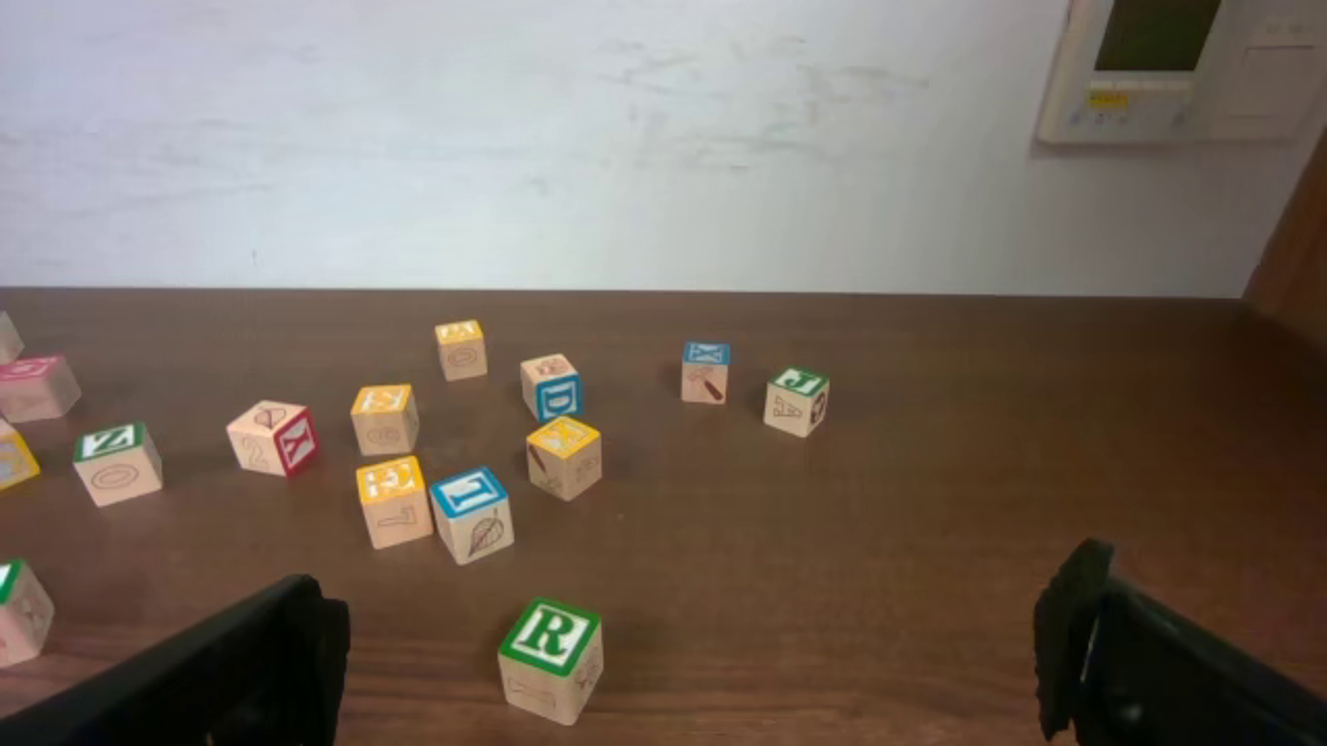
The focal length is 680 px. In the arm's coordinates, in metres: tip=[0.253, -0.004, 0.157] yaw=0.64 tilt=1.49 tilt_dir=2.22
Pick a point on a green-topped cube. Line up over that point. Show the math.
Green-topped cube: pixel (550, 655)
Going straight down, the gripper lands: below the image
Offset right in the image: about -0.042 m
Offset up in the image: about 0.100 m
Image right, in the arm's axes = (cos(yaw), sin(yaw)) = (cos(0.64), sin(0.64)) = (0.802, 0.597)
Image up, in the arm's axes = (-sin(yaw), cos(yaw)) = (-0.597, 0.802)
Move = offset right * image right + offset up * image up = -0.042 * (0.802, 0.597) + 0.100 * (-0.597, 0.802) = (-0.093, 0.055) m
New position = tip + move = (0.253, -0.004) + (-0.093, 0.055) = (0.160, 0.051) m
Distance to move = sqrt((-0.093)^2 + 0.055^2) = 0.108 m
Lined up to begin with (within 0.02 m)? 0.108 >= 0.02, so no
